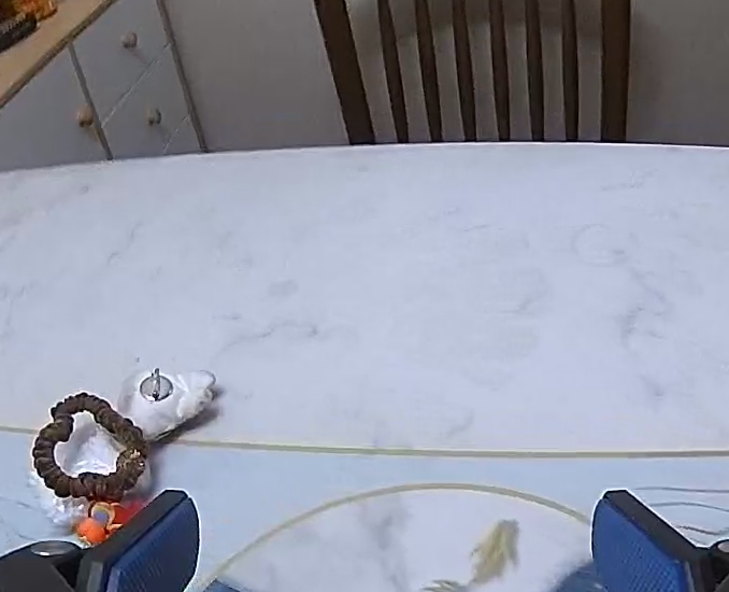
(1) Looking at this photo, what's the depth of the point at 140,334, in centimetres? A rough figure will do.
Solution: About 52 cm.
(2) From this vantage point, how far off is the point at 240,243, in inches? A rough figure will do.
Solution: About 23 in.
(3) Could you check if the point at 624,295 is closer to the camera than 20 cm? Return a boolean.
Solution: False
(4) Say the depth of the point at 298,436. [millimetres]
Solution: About 428 mm.
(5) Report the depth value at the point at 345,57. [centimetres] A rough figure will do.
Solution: About 114 cm.
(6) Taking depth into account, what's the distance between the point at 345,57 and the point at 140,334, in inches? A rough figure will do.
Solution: About 29 in.
